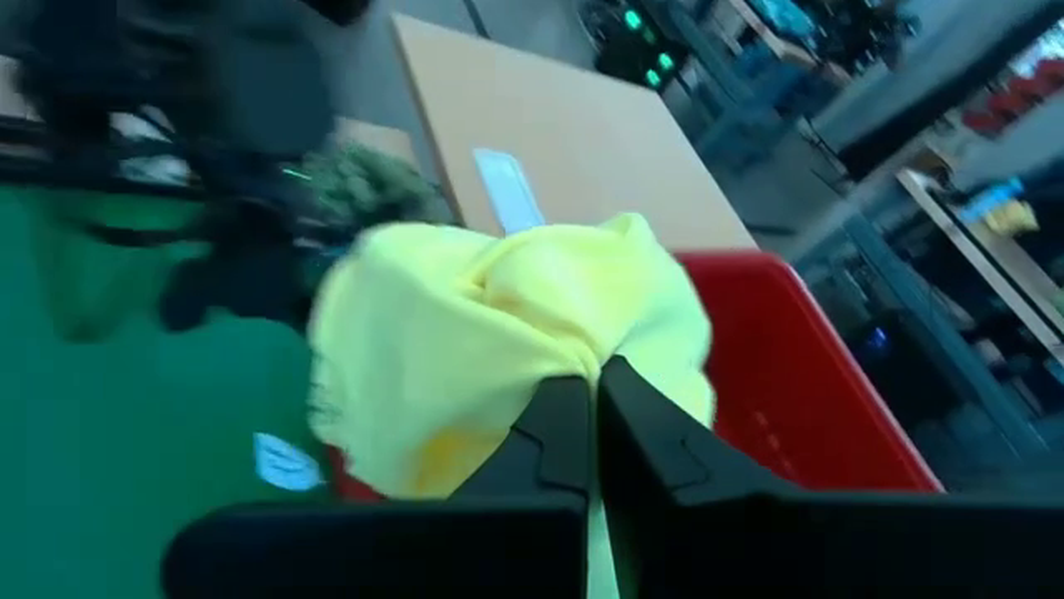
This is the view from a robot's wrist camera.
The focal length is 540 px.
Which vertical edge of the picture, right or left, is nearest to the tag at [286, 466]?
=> Left
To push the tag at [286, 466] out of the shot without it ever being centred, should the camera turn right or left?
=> Right
